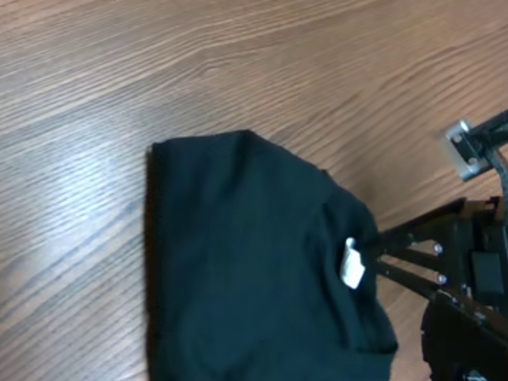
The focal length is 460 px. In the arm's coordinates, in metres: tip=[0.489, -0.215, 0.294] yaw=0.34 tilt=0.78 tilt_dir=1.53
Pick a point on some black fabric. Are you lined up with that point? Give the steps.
Black fabric: at (266, 330)
Going straight down, the gripper lands at: (75, 270)
Gap right in the picture ~ 0.151 m
Gap up in the picture ~ -0.046 m
Picture right, in the arm's axes = (cos(yaw), sin(yaw)) = (cos(0.34), sin(0.34)) = (0.943, 0.333)
Picture up, in the arm's axes = (-sin(yaw), cos(yaw)) = (-0.333, 0.943)
Move = gap right * picture right + gap up * picture up = 0.151 * (0.943, 0.333) + (-0.046) * (-0.333, 0.943) = (0.158, 0.007) m
New position = tip + move = (0.489, -0.215) + (0.158, 0.007) = (0.647, -0.208) m
Distance to move = sqrt(0.158**2 + 0.007**2) = 0.158 m
Lined up (within 0.02 m)? 0.158 >= 0.02, so no
